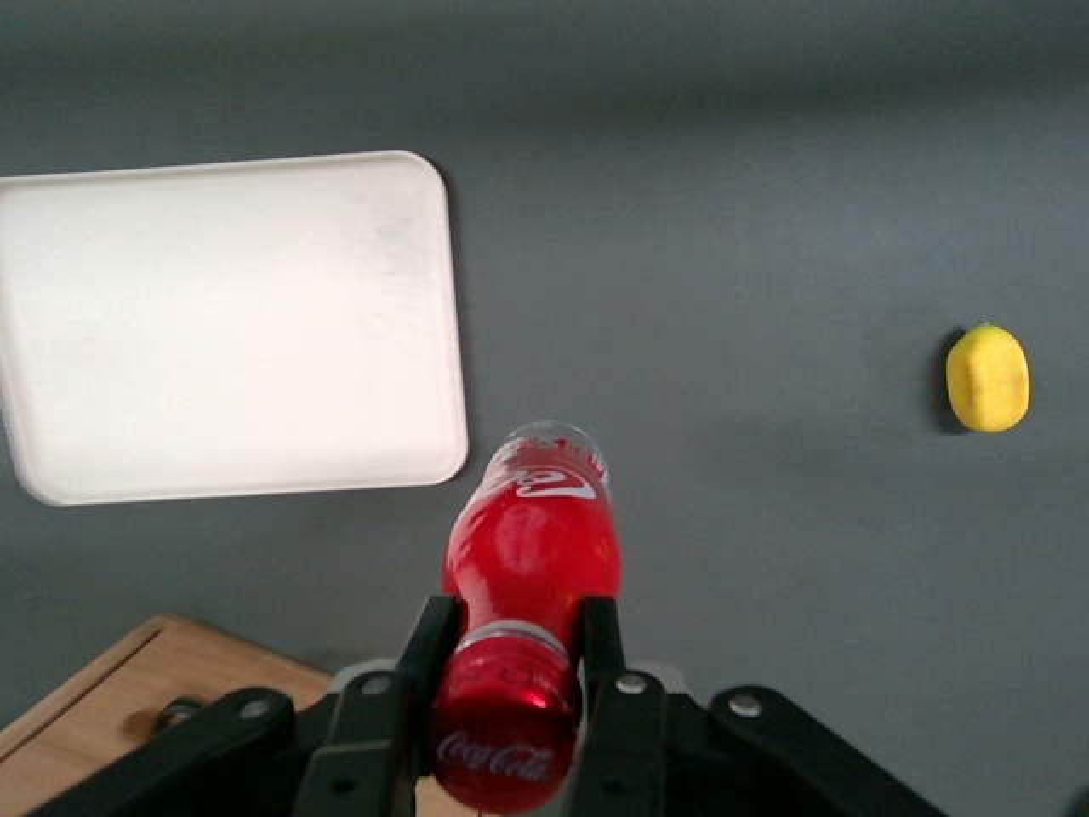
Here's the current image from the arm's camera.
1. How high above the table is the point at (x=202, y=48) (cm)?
0.0cm
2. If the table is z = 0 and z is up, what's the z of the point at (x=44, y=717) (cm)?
12.1cm
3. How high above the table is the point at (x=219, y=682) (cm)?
5.3cm
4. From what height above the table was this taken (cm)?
53.9cm
